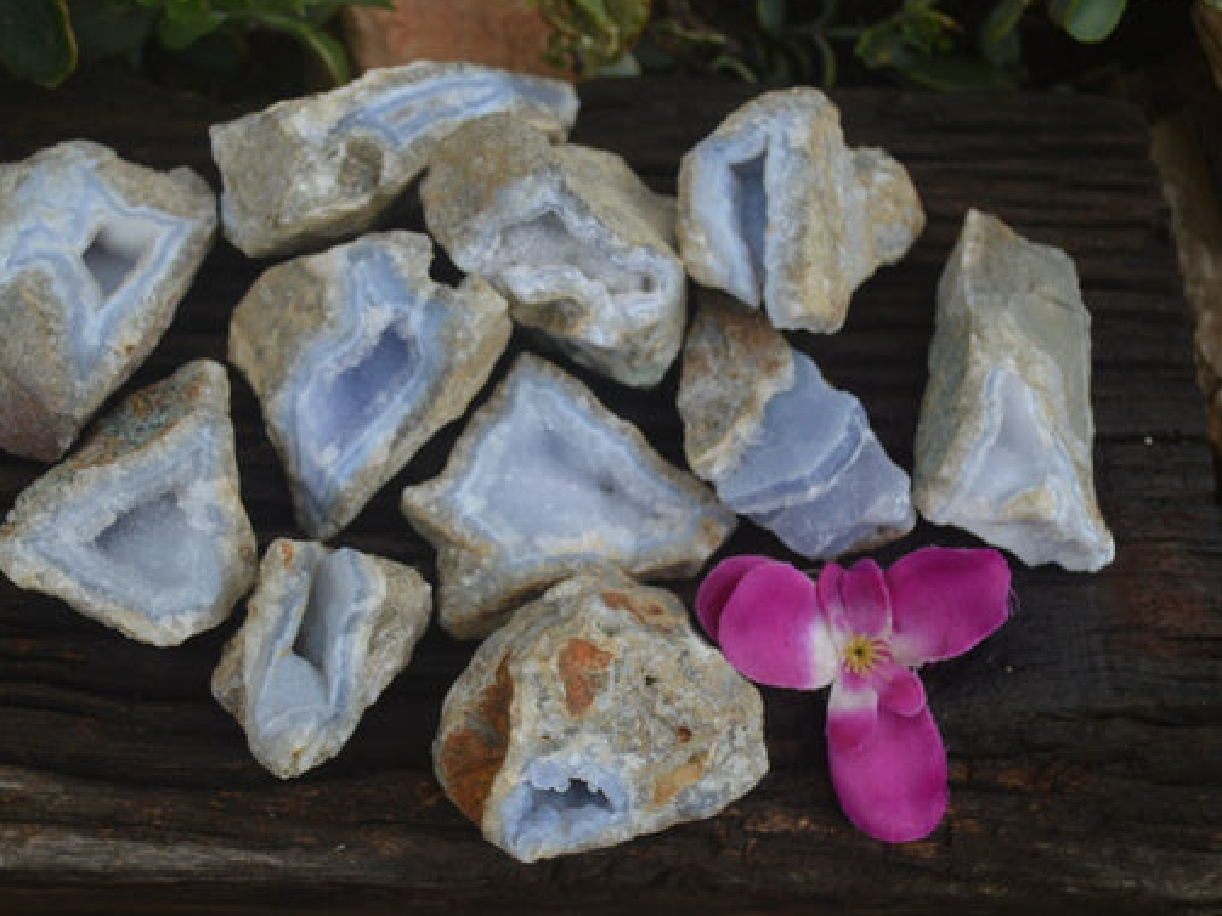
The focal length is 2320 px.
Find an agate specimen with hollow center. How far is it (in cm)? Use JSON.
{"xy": [360, 149], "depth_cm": 46.1}
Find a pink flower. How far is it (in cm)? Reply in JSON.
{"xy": [863, 662], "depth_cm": 45.4}
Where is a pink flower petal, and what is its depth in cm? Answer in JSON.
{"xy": [892, 778], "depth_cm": 44.5}
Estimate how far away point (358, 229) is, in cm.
47.1
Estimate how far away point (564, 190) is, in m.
0.448
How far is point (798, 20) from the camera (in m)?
0.575
